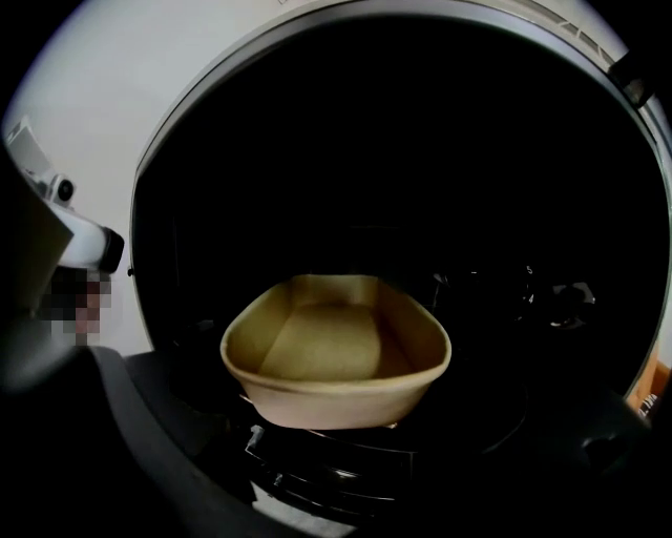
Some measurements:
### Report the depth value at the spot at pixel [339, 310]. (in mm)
174 millimeters.

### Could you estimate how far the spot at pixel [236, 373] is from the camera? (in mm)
51 millimeters.

